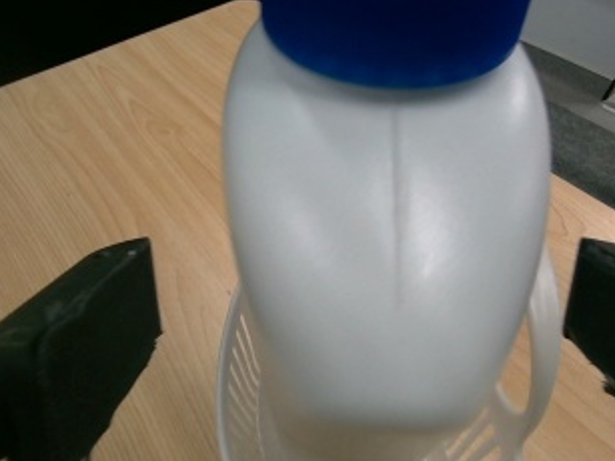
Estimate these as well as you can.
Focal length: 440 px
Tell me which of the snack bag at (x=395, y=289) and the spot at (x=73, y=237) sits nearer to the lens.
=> The camera can't see the snack bag from here.
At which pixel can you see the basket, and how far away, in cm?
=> (x=539, y=319), 11.3 cm
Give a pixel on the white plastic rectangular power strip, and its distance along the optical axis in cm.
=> I don't see any white plastic rectangular power strip in this image.
